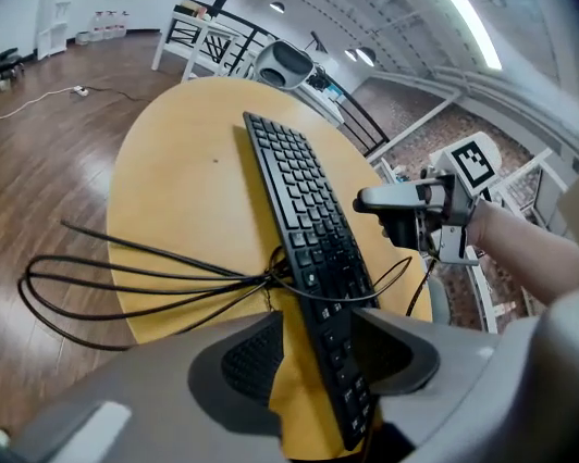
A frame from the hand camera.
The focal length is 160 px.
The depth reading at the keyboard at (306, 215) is 0.186 m.
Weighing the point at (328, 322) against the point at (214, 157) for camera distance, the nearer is the point at (328, 322).
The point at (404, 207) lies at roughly 0.179 m from the camera.
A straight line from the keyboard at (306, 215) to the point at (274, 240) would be 0.047 m long.
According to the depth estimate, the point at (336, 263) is 0.185 m from the camera.
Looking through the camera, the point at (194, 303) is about 0.101 m away.
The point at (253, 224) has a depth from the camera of 0.165 m.
